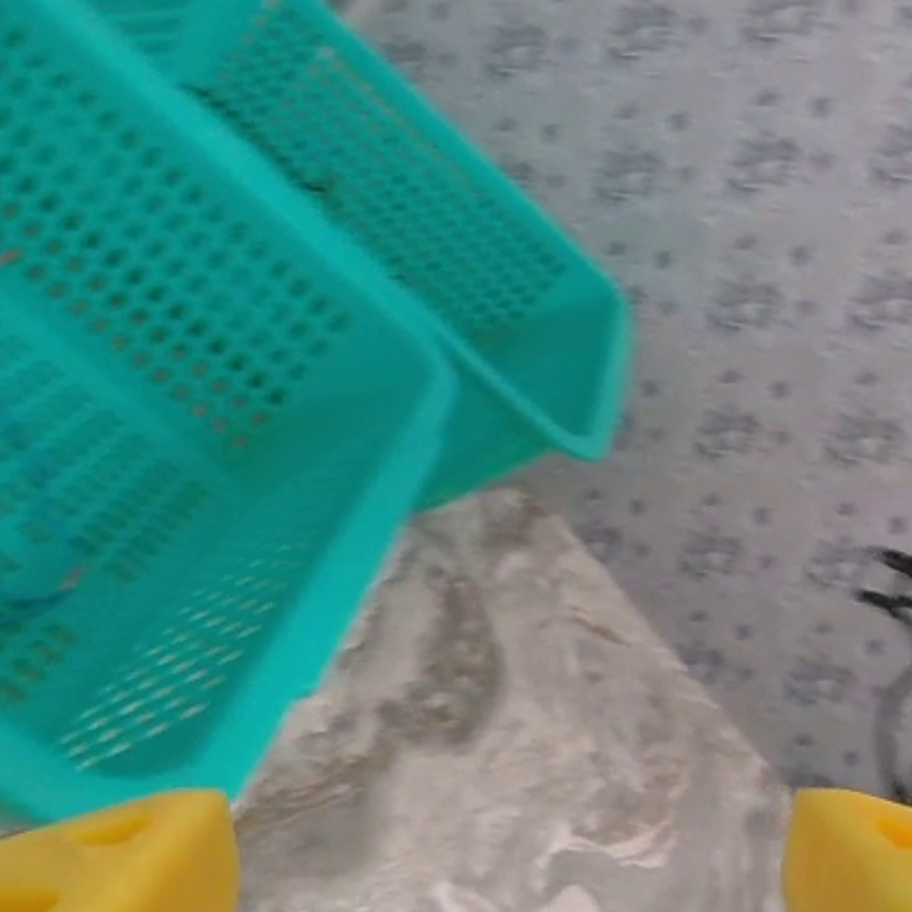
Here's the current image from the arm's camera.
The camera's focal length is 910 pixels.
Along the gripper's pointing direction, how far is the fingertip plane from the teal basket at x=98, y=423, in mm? It's 271mm.
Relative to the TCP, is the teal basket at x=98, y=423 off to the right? No
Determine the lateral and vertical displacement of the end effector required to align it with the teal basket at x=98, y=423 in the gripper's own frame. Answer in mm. It's 165mm to the left and 57mm down in the gripper's frame.
